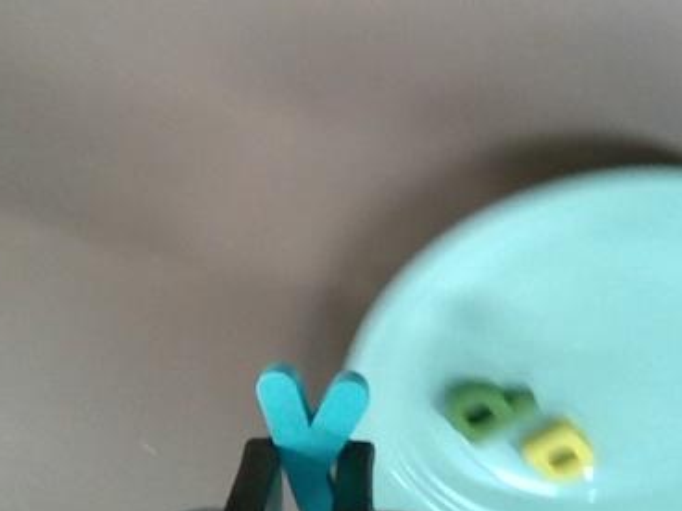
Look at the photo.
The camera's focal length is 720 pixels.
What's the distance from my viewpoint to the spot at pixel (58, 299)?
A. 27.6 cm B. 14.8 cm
A. 27.6 cm

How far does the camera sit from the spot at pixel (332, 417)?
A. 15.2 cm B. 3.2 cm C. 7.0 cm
A. 15.2 cm

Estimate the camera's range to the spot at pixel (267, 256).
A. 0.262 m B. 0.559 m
A. 0.262 m

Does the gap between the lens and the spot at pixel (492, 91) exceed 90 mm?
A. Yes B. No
A. Yes

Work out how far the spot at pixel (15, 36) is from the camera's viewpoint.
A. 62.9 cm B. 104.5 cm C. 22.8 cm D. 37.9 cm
C. 22.8 cm

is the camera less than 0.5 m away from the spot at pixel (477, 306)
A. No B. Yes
B. Yes

